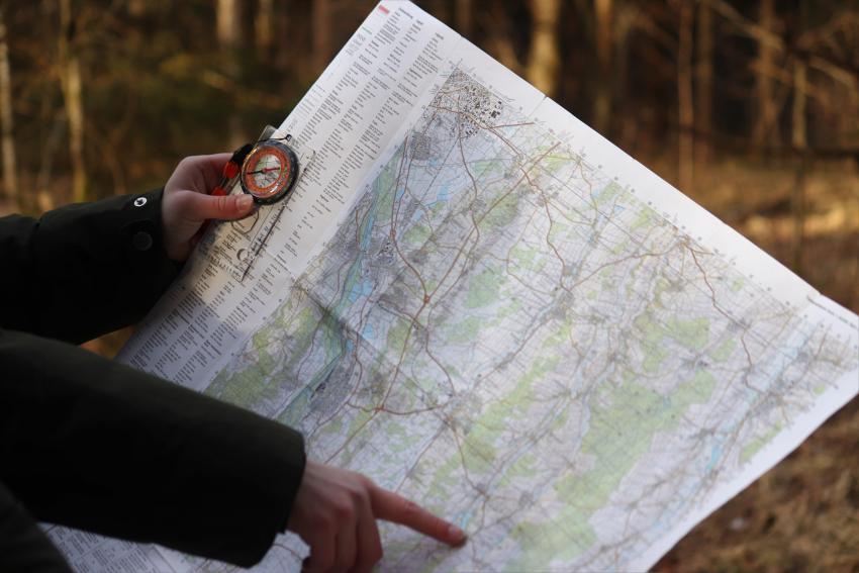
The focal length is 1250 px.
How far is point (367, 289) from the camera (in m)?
0.958
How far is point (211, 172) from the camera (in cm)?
105.2
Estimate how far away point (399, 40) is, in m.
1.003
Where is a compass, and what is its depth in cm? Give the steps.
Pixel: (269, 171)
Opposite edges: (255, 201), (282, 142)
Size in pixels = sqrt((282 - 255)**2 + (201 - 142)**2) = 65 px
Real size ~ 5.2 cm
Depth = focal length * real size / size in pixels = 1250 * 5.2 / 65 = 100.0 cm
